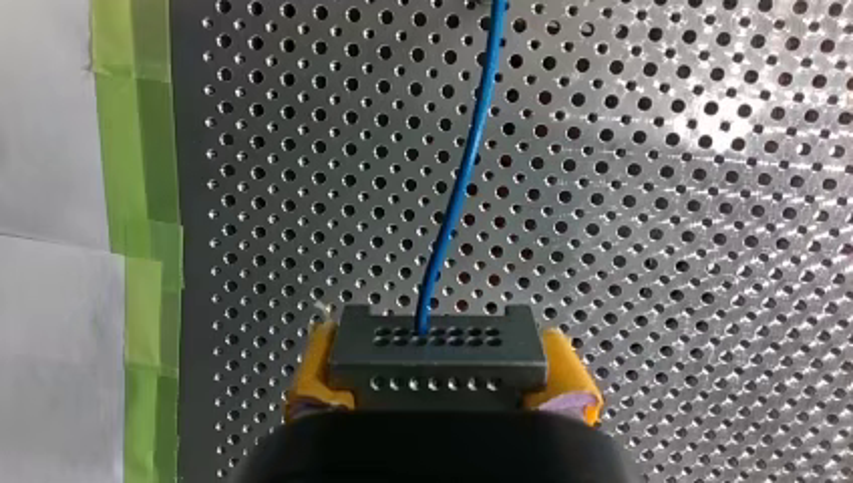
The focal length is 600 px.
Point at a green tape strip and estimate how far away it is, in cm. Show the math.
Location: (131, 53)
Endpoints: (112, 242), (182, 238)
Apparent size = sqrt((182 - 112)**2 + (242 - 238)**2) = 70 px
Actual size ~ 4.9 cm
Distance from the camera = focal length * actual size / apparent size = 600 * 4.9 / 70 = 42.0 cm
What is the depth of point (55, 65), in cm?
38.7
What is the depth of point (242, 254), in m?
0.414
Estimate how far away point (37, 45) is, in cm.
38.5
